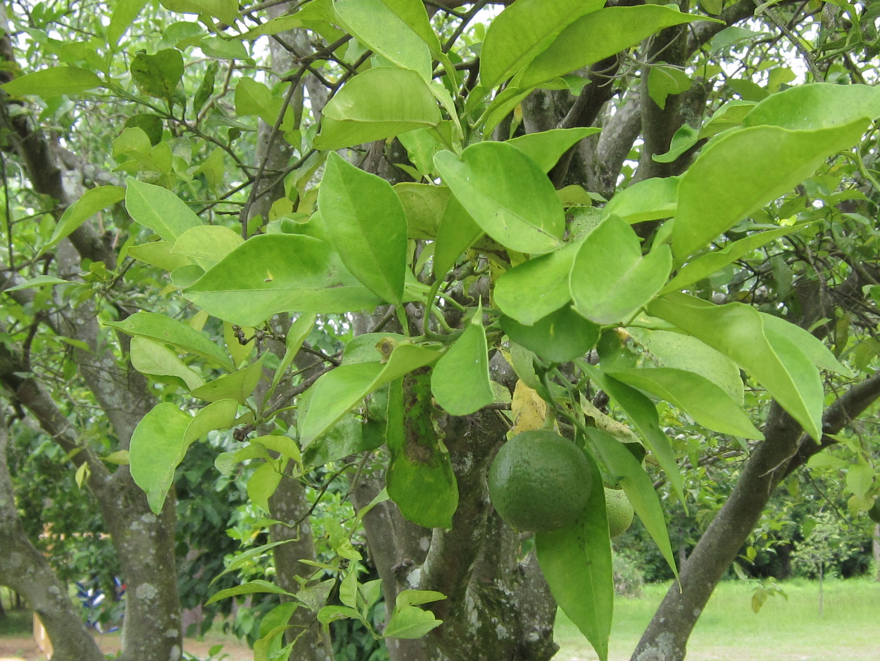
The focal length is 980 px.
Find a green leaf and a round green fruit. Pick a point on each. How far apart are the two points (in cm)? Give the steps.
Green leaf: at (279, 282), depth ≈ 47.1 cm
Round green fruit: at (539, 481), depth ≈ 52.1 cm
Offset in the image plane ≈ 16.6 cm
Depth offset = 52.1 − 47.1 = 5.0 cm
Straight-line distance = √(offset in the image plane² + depth offset²) = √(16.6² + 5.0²) = 17.3 cm
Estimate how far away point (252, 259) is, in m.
0.462
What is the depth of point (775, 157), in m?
0.379
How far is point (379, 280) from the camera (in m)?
0.467
